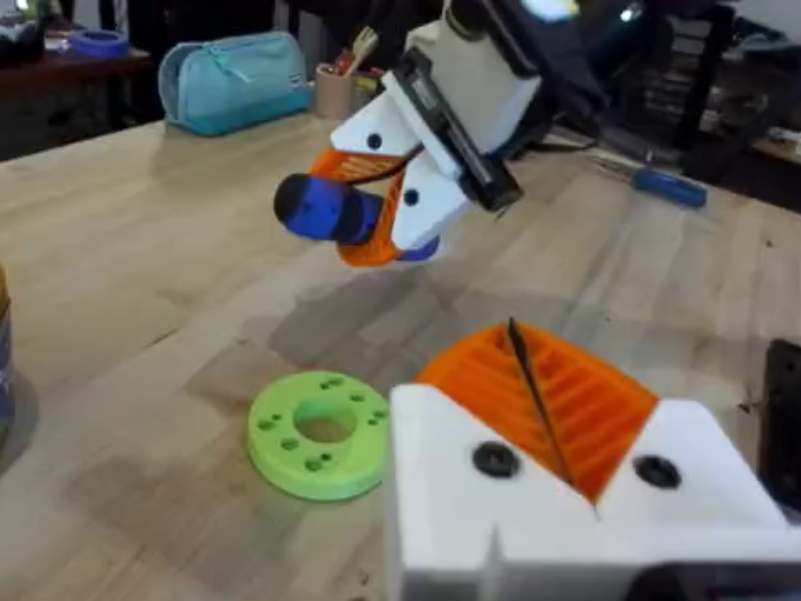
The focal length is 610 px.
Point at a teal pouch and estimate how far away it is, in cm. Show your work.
Pixel: (237, 77)
Edge pixels: (228, 38), (240, 129)
Size in the image = √((240 − 228)² + (129 − 38)²) = 92 px
Physical size ≈ 10.5 cm
Distance from the camera = focal length × physical size / size in the image = 610 × 10.5 / 92 = 69.6 cm
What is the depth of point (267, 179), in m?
0.65
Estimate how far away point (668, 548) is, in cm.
8.9
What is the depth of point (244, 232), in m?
0.55
